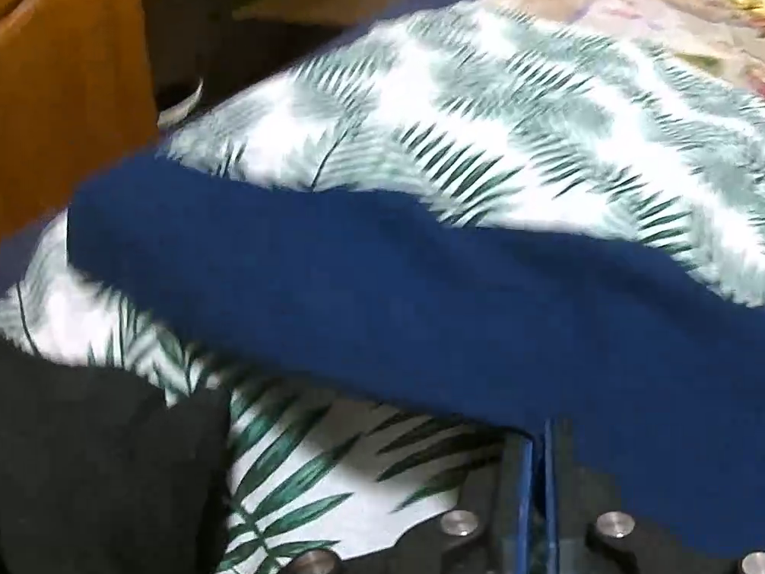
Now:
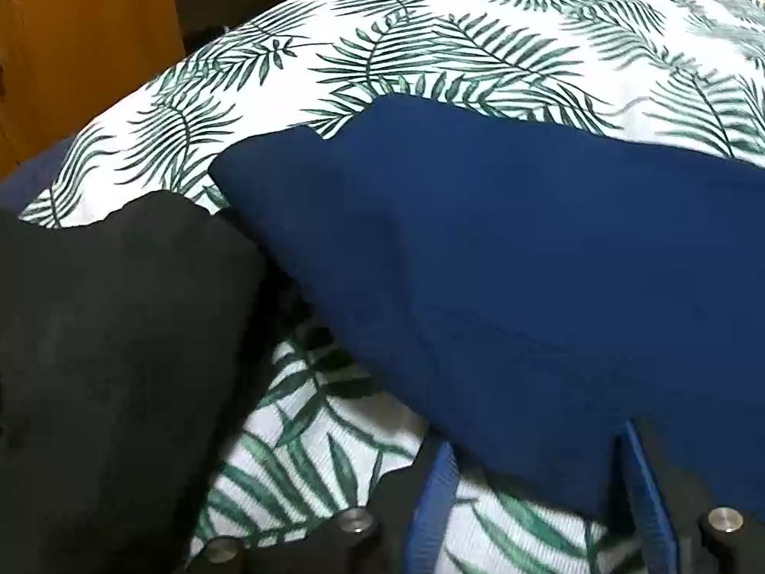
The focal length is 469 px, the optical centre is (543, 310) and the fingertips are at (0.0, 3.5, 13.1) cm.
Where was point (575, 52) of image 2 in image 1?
[517, 177]
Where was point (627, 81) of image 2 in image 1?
[565, 213]
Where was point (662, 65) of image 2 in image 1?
[604, 187]
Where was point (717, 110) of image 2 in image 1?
[655, 245]
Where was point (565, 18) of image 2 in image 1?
[513, 129]
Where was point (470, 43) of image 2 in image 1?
[413, 165]
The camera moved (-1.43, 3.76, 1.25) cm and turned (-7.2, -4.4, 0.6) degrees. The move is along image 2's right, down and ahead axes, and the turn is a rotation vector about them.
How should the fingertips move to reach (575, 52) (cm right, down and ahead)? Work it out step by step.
Same point in image 1: (517, 177)
Lens distortion: too large to triangulate
Estimated depth ≈ 23.5 cm
Right of the camera ≈ 1.8 cm
Down from the camera ≈ -14.5 cm
From the fingertips = (right, down, depth) - fingertips = (1.8, -14.5, 23.5) - (0.0, 3.5, 13.1) = (1.8, -18.0, 10.4) cm
Between the fingers? no
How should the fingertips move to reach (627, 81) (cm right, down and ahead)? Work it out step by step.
Same point in image 1: (565, 213)
Lens distortion: too large to triangulate
Estimated depth ≈ 21.8 cm
Right of the camera ≈ 4.3 cm
Down from the camera ≈ -11.8 cm
From the fingertips = (right, down, depth) - fingertips = (4.3, -11.8, 21.8) - (0.0, 3.5, 13.1) = (4.3, -15.3, 8.7) cm
Between the fingers? no
